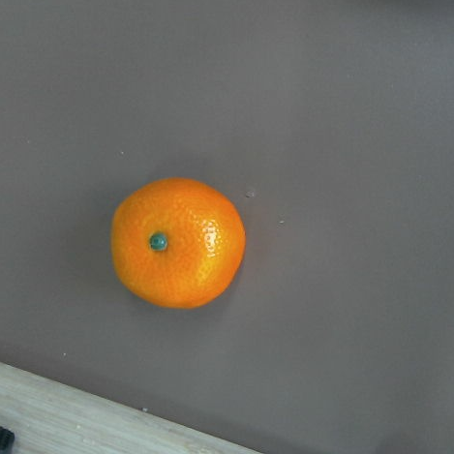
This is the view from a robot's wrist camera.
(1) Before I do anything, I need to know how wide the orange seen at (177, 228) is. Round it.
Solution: 7 cm.
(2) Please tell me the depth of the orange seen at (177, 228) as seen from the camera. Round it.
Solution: 23 cm.
